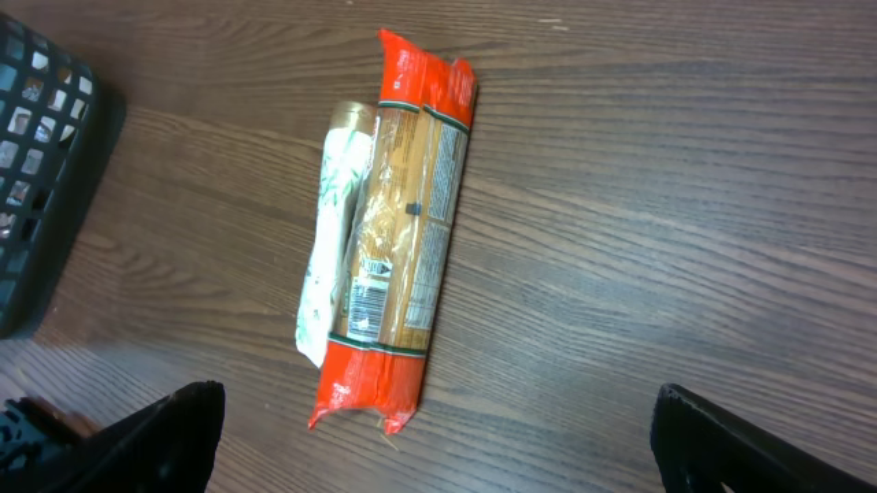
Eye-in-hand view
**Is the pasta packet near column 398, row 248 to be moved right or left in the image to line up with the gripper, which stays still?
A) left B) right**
B

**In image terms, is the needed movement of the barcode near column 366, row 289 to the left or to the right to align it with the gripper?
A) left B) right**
B

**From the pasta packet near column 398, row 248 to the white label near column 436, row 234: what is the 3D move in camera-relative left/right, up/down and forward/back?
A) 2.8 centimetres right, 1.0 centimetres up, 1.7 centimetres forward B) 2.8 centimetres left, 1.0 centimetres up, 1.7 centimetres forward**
A

